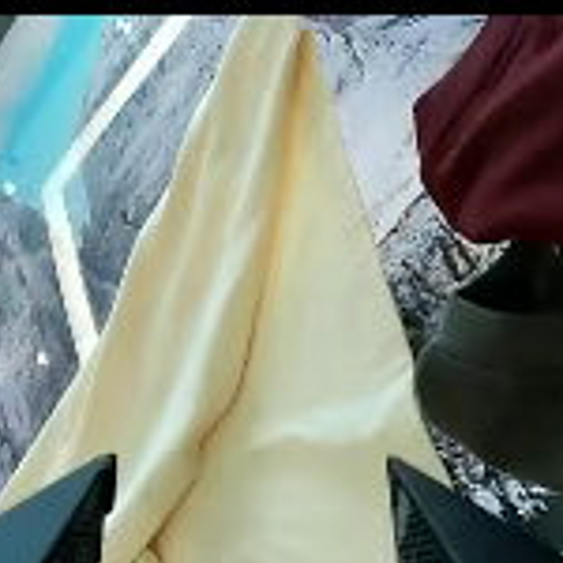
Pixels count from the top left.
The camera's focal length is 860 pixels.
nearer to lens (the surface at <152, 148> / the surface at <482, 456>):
the surface at <482, 456>
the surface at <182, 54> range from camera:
67.3 cm
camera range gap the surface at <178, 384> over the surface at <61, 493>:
36.4 cm
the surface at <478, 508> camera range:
13.8 cm
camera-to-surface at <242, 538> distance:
43.5 cm
